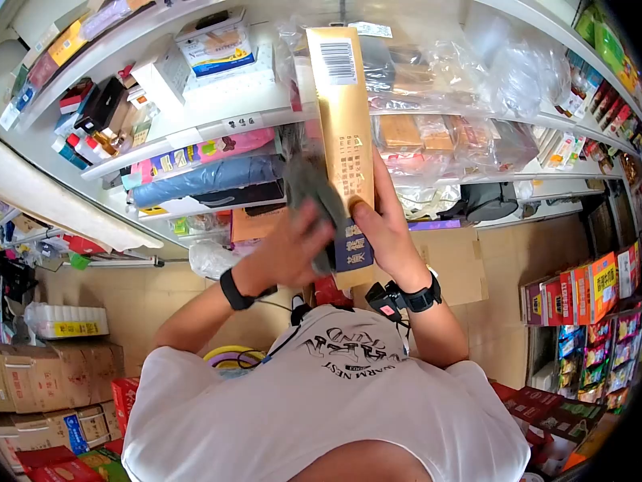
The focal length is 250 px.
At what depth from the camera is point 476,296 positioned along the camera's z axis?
970 millimetres

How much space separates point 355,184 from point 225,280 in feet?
0.771

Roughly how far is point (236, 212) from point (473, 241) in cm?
113.3

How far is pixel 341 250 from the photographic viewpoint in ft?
0.841

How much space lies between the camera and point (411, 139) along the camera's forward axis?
1.683 ft

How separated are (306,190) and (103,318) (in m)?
2.290

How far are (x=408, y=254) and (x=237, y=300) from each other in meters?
0.238

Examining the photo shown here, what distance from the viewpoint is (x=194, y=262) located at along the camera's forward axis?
1.026m

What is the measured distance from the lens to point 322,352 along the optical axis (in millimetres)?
324

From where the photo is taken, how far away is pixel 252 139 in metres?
0.545

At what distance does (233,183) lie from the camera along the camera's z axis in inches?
23.30

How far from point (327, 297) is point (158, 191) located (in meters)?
0.854

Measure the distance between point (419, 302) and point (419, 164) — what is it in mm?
493

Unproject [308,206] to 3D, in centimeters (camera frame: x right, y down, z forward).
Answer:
(-1.1, -3.0, 21.8)

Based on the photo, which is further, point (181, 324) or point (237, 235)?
point (237, 235)

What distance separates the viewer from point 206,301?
1.061 ft

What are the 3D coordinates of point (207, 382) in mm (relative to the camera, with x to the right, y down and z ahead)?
(-138, 182, 252)

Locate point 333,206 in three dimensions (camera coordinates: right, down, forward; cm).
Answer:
(1.0, -2.9, 20.7)

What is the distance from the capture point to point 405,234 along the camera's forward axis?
0.263 meters
